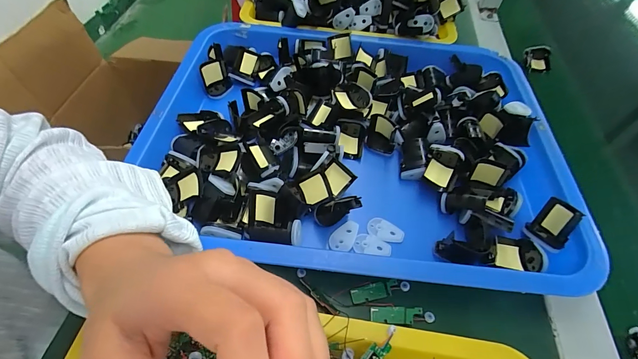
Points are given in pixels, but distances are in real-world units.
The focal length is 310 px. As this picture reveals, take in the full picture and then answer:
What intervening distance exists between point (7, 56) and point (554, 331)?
106.7cm

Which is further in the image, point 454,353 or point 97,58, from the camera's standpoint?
point 97,58

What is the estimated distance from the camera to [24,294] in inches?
9.59

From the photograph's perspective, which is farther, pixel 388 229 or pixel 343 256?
pixel 388 229

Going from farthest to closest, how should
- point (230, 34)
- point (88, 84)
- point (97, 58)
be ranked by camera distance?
point (88, 84) → point (97, 58) → point (230, 34)

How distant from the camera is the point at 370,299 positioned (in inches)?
10.58

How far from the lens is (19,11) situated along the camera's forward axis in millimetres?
1283

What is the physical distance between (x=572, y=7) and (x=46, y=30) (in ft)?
4.202

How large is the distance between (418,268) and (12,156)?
1.024ft

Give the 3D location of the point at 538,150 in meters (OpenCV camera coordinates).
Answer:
(0.254, -0.034, 0.360)

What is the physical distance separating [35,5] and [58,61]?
2.882ft

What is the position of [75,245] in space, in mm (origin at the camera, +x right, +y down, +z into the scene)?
(-134, 36, 171)

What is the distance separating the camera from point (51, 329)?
0.884 feet

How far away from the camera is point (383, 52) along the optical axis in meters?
0.428

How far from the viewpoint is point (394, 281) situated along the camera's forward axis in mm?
277

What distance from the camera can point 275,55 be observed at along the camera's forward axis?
0.452 m

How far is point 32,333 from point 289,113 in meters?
0.300

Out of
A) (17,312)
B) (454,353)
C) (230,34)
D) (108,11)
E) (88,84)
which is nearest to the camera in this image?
(454,353)

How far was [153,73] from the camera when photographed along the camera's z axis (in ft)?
3.356

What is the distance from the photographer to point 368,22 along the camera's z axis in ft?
1.516

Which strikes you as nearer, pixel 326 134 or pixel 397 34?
pixel 326 134

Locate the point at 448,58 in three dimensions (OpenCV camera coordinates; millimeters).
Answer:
(178, -165, 425)

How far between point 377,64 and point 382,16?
0.100 m
